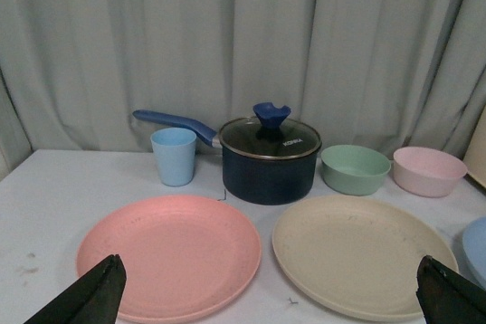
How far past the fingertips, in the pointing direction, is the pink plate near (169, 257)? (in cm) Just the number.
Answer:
28.2
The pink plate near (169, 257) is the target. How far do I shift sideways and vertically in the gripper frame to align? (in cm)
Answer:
left: 8.7 and down: 25.1
